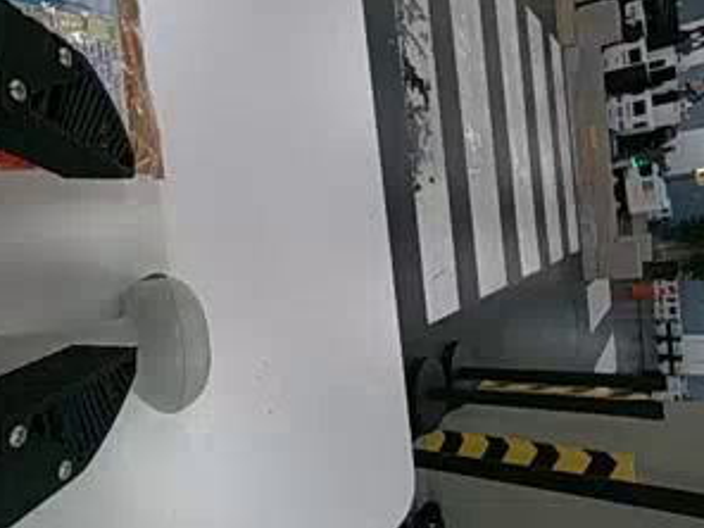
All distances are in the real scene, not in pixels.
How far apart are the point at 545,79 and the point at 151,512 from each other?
540.7 centimetres

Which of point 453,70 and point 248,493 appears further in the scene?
point 453,70

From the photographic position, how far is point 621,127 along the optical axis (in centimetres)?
823.7

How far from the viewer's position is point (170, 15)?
1.057 feet

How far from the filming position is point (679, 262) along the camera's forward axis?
1270.6 cm

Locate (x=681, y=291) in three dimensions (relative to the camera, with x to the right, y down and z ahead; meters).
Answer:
(7.685, 0.637, 12.754)

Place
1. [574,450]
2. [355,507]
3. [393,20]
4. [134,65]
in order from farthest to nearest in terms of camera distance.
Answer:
[393,20] → [574,450] → [355,507] → [134,65]

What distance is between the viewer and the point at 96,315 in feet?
0.88

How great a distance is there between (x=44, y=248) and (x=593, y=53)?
7.66 m

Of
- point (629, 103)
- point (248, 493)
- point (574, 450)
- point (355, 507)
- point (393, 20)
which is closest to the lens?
point (248, 493)

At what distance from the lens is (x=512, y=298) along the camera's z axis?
361.1 centimetres

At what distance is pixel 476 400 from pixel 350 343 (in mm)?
1847

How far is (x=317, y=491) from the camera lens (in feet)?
1.39

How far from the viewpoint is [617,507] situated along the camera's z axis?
1957mm

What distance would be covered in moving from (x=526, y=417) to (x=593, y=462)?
0.41 metres

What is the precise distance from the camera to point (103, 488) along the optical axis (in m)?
0.27

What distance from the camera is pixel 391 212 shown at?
219.5cm

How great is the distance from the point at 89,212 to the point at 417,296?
2.14 meters

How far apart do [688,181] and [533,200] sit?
10440 millimetres

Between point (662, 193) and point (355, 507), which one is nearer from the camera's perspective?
point (355, 507)

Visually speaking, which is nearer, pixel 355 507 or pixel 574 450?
pixel 355 507

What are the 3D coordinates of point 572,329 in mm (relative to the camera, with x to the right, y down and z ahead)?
(2148, 643, 5279)

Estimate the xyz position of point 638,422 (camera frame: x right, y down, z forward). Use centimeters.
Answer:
(119.4, 66.3, 226.9)
